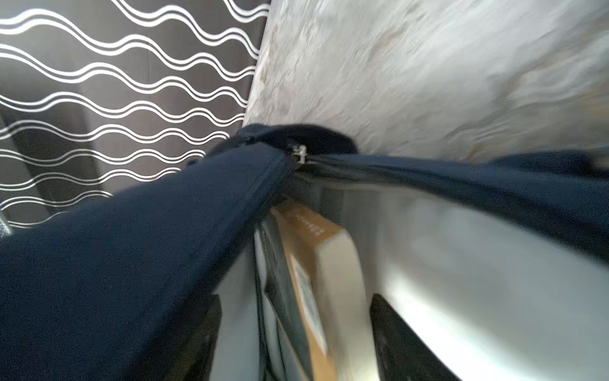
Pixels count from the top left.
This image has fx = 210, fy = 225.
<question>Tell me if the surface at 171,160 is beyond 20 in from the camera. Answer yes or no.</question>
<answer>no</answer>
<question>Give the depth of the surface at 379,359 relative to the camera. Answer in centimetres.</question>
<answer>8.5</answer>
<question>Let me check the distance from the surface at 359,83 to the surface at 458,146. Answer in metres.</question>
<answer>0.098</answer>
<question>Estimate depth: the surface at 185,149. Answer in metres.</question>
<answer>0.413</answer>
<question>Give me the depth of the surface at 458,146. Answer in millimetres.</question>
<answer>144</answer>
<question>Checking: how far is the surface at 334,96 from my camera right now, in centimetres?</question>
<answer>22.2</answer>
